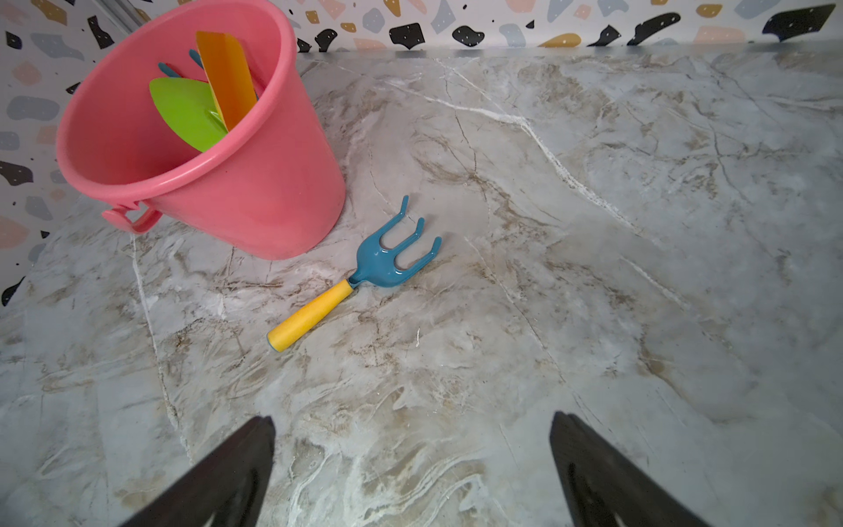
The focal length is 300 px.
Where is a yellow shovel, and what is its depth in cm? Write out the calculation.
Location: (227, 77)
Opposite edges: (209, 83), (249, 69)
Size in pixels = sqrt((249 - 209)^2 + (83 - 69)^2) = 42 px
Real size ≈ 4.1 cm
Depth = focal length * real size / size in pixels = 300 * 4.1 / 42 = 29.3 cm
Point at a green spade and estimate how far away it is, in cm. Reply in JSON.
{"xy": [184, 111], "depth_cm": 29.7}
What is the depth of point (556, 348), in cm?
28.3
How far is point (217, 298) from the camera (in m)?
0.374
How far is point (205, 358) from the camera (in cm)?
34.8
